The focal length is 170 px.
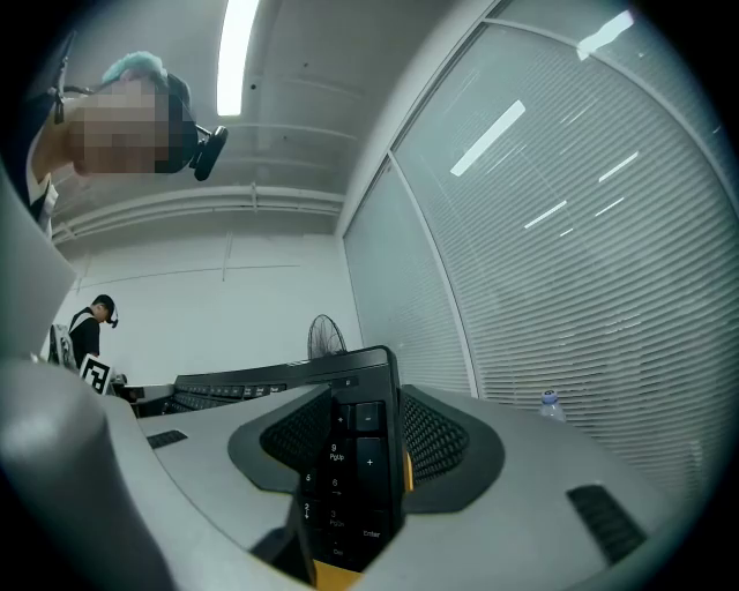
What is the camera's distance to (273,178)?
1619 mm

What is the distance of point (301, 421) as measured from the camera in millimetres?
74

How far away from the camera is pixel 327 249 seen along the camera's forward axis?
1.908 metres

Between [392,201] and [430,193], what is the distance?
0.269 meters

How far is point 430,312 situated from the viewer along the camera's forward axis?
2.612 ft

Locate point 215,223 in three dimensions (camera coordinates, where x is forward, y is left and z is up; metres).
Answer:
(1.544, 1.787, 0.826)

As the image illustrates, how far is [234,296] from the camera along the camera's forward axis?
141.7cm

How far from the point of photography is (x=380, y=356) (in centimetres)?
11.4

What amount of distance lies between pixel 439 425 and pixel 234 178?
2.373 m

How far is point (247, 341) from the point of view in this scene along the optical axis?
133.9 centimetres

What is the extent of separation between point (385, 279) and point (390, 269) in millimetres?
94

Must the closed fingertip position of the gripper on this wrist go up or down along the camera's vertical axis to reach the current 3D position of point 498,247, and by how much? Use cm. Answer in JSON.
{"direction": "up", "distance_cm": 20.5}

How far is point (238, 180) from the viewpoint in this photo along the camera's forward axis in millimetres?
1432

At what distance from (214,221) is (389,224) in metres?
2.068

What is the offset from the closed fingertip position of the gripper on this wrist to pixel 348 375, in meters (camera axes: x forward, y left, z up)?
(0.006, 0.008, -0.003)

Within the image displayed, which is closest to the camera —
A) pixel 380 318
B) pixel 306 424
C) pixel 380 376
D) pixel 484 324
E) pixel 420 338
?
pixel 306 424

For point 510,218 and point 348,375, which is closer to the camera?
point 348,375

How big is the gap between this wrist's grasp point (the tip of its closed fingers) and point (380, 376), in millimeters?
14

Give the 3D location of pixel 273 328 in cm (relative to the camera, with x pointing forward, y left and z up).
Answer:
(145.4, 87.9, -30.8)

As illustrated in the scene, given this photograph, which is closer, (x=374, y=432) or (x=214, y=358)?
(x=374, y=432)

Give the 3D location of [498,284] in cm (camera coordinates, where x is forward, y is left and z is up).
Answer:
(50.1, -42.4, 3.3)

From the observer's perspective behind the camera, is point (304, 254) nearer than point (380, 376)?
No

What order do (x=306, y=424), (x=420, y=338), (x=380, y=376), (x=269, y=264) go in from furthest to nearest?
(x=269, y=264)
(x=420, y=338)
(x=380, y=376)
(x=306, y=424)

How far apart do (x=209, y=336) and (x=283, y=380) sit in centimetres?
177.5

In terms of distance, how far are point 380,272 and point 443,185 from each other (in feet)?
2.079

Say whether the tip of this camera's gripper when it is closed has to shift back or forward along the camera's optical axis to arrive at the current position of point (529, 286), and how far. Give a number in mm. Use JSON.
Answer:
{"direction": "forward", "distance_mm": 303}

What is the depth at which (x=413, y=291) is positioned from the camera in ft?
2.852
